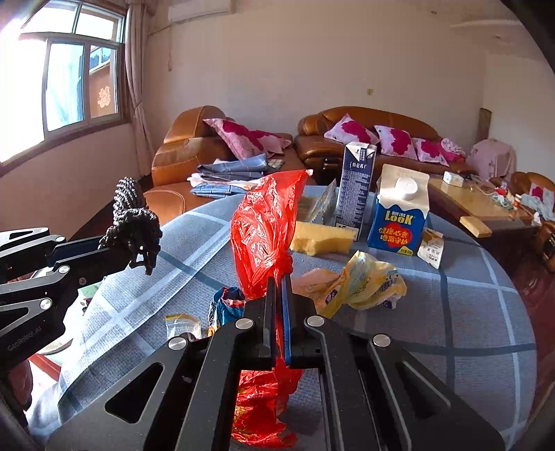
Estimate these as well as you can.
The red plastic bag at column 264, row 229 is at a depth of 0.14 m.
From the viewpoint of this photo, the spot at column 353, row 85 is 2.13 m away.
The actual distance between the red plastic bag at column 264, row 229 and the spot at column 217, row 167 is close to 0.98 m.
